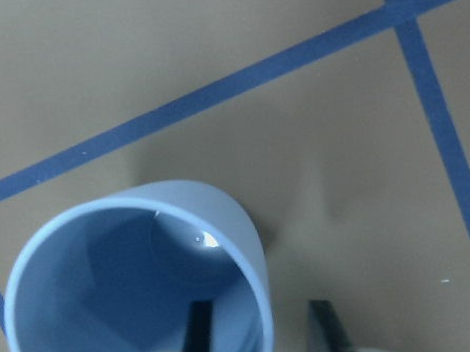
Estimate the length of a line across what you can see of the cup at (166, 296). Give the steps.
Physical span ~ 8.1 cm
Edges: (12, 268), (271, 316)
Span in pixels = sqrt((271 - 12)**2 + (316 - 268)**2) = 263 px
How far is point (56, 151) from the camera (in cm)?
22.5
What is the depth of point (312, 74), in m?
0.21
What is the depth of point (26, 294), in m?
0.16
